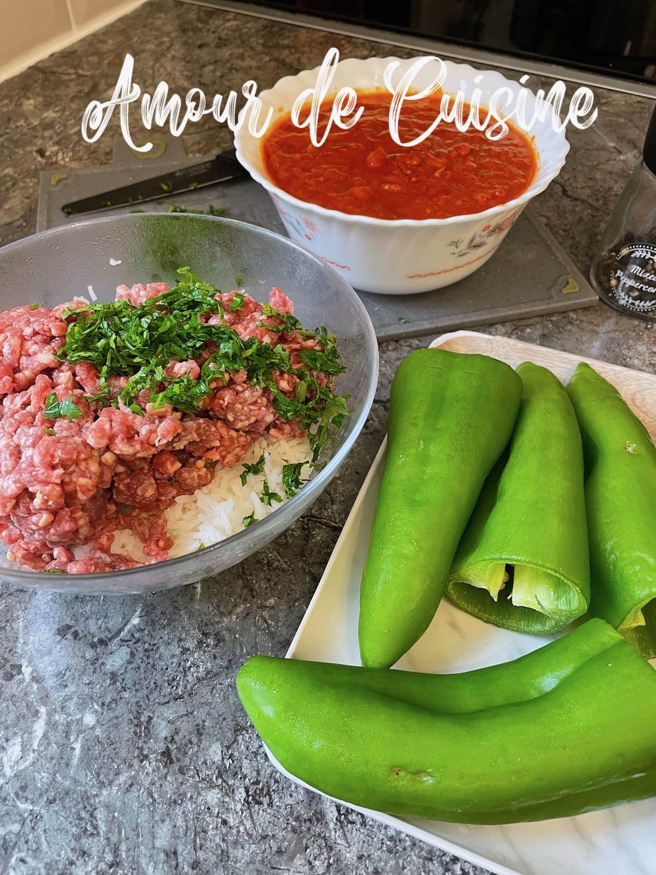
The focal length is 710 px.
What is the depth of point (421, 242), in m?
0.45
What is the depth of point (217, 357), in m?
0.32
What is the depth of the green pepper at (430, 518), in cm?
32.9
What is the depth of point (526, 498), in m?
0.32
